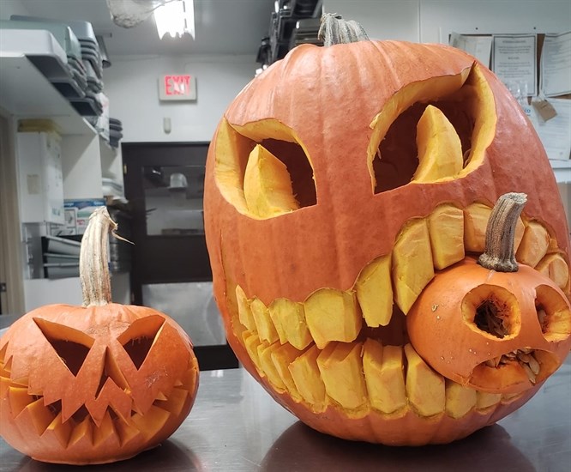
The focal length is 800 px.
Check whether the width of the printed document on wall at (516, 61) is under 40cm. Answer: Yes
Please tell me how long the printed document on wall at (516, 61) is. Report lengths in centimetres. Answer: 25cm
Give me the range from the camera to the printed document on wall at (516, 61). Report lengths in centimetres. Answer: 304cm
